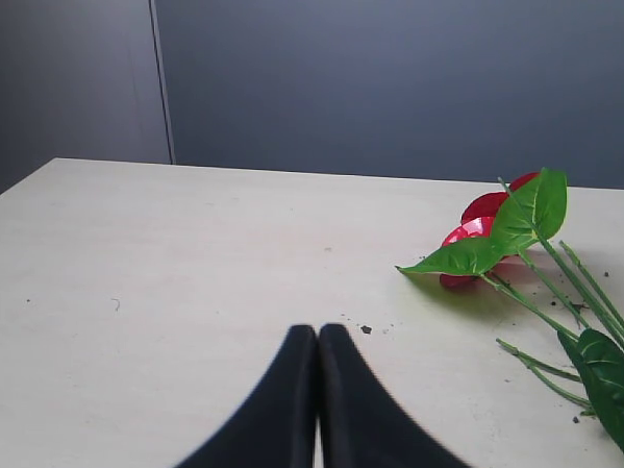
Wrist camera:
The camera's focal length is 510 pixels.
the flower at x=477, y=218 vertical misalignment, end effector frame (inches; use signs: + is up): -3.6
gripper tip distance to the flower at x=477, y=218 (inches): 15.9
